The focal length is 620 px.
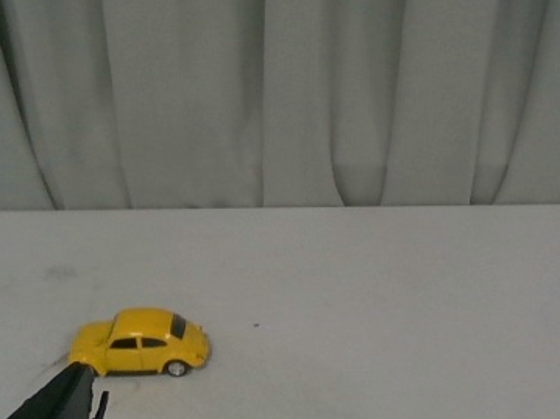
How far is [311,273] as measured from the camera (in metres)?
0.605

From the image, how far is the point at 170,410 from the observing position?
435mm

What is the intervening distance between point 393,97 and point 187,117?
203 mm

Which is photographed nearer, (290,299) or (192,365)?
(192,365)

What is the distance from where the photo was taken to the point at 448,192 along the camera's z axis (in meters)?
0.658

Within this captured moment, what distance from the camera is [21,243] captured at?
0.649m

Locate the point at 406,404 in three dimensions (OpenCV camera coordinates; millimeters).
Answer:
(90, 139, 440)

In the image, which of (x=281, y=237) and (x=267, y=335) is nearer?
(x=267, y=335)

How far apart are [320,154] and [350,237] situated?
99 millimetres

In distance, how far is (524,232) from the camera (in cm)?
67.2

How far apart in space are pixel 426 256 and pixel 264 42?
0.868 ft

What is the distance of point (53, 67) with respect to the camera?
0.582 meters

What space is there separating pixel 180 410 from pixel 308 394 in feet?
0.303

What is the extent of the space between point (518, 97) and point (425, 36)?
126 mm

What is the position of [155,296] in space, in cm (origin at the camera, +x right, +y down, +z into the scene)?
(-11.4, 8.0, 56.4)

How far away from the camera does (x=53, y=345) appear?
0.500m

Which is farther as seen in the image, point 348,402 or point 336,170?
point 336,170

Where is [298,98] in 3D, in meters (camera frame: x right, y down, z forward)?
(0.018, -0.106, 0.600)

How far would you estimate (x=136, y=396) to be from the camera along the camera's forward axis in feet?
1.469

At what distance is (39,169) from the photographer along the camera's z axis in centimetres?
64.3

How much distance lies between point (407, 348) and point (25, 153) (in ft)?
1.373
